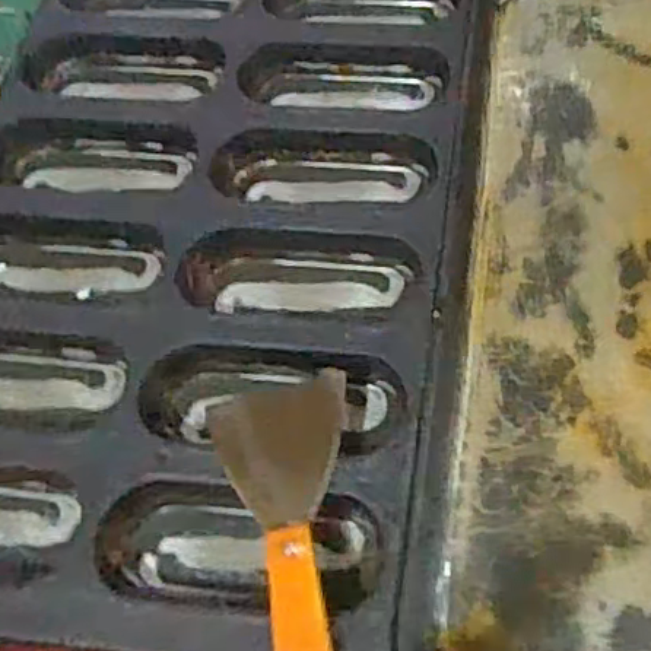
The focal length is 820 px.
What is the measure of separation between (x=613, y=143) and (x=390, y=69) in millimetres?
209

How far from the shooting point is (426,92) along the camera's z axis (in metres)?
0.70

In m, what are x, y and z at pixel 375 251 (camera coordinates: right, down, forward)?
(0.042, -0.060, 0.656)

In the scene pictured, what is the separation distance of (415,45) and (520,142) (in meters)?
0.13

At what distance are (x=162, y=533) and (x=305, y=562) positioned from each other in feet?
0.39

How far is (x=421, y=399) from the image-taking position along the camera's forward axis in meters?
0.56

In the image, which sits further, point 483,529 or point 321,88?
point 321,88

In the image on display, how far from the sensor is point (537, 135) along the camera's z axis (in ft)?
2.20

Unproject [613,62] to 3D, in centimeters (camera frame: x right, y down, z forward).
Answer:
(25.3, -23.2, 67.4)

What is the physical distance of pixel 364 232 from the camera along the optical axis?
0.66m

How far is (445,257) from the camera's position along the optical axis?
605 mm

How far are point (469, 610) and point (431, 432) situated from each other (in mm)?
113

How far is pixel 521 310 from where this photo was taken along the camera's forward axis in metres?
0.61

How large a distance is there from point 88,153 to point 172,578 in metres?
0.37

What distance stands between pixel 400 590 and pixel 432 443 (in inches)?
3.65

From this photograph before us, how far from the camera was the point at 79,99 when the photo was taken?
2.561 ft

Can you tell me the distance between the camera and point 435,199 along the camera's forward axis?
650 millimetres

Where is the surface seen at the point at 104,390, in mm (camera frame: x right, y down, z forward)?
(-160, 44, 667)

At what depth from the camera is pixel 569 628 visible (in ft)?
1.70
